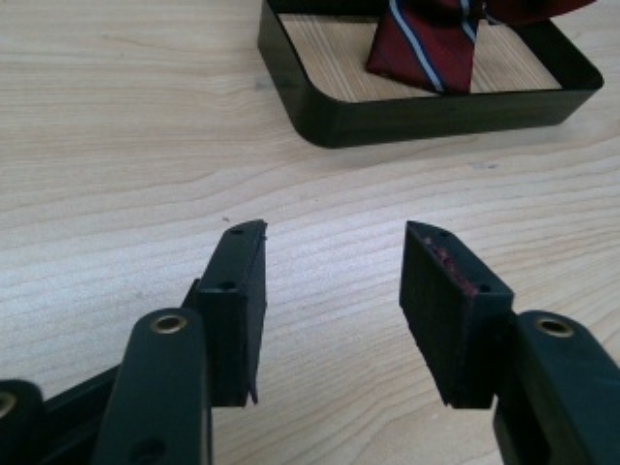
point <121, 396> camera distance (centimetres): 5
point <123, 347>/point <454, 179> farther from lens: point <454, 179>
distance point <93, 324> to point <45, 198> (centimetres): 6
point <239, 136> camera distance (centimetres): 20
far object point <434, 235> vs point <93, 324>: point <93, 324>
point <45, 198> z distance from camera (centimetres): 16
